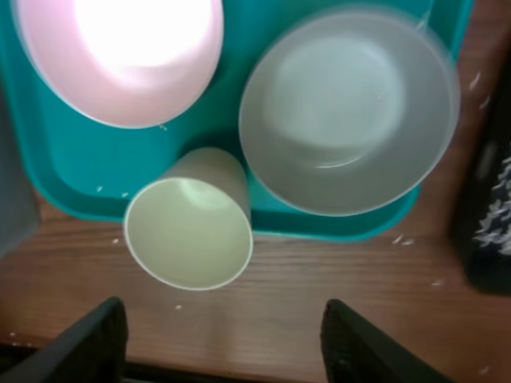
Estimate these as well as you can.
The distance separating the teal tray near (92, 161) from the fingertips is 0.227 metres.
Straight-line range from the fingertips to the white cup: 0.144 metres.
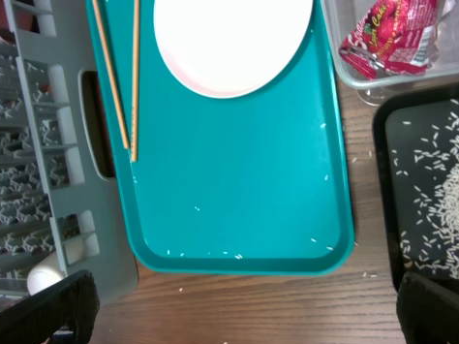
The distance separating the teal tray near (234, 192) from the fingertips is 0.280 metres.
Straight-line range from the fingertips to the plate near (228, 42): 0.313 metres.
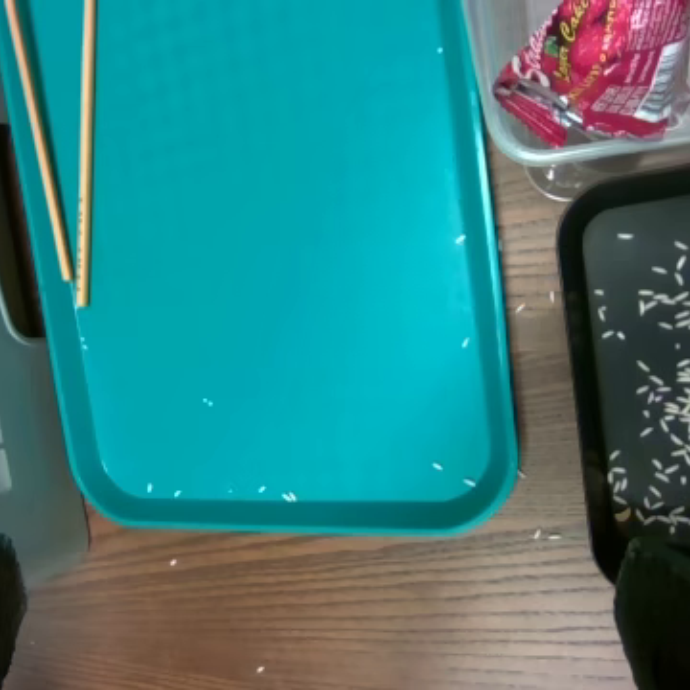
The distance separating the red-and-white wrapper from the fingertips is 0.197 metres.
Straight-line range from the fingertips to the teal tray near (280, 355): 0.279 metres.
